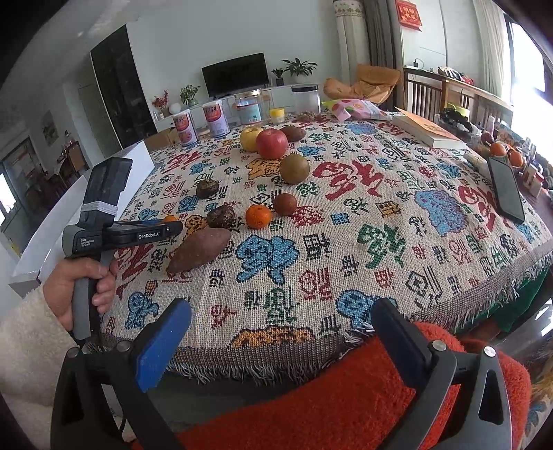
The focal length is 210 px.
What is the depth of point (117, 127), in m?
2.334
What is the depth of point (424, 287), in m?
0.181
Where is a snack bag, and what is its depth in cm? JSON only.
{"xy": [362, 110], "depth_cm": 52.5}
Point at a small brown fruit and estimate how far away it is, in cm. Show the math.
Pixel: (285, 204)
Endpoints: (273, 204), (297, 204)
Apparent size = 297 - 273 = 24 px
Real size: about 3.2 cm
Distance = focal length * real size / apparent size = 210 * 3.2 / 24 = 28.0 cm
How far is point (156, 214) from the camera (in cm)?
35.3
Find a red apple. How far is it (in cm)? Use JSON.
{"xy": [271, 143], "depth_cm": 38.7}
